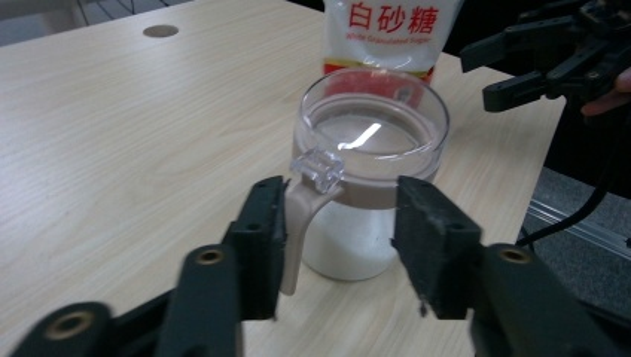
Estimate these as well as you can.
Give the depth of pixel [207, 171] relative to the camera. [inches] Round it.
11 inches.
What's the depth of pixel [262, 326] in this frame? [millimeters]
191 millimeters.
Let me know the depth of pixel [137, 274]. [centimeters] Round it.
21 centimeters.
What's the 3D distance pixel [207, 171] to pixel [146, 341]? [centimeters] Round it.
22 centimeters.
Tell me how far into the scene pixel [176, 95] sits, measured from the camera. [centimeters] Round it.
35 centimeters.
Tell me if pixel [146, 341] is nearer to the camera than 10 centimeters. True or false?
True.
